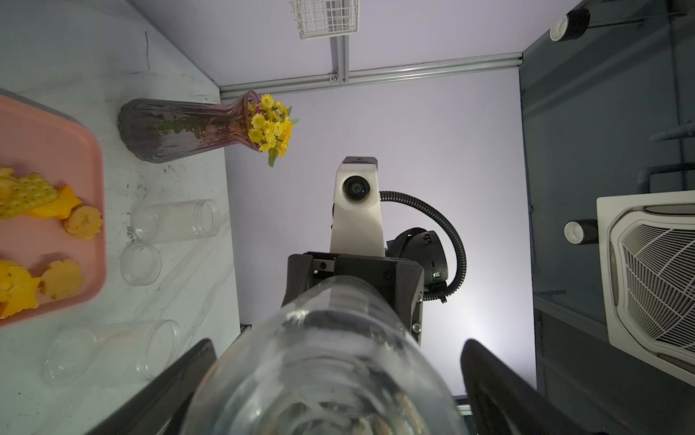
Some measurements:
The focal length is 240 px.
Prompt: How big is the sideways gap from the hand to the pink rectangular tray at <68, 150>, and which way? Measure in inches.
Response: left by 14.1 in

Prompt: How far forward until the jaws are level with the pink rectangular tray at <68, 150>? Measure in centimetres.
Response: ~25.8 cm

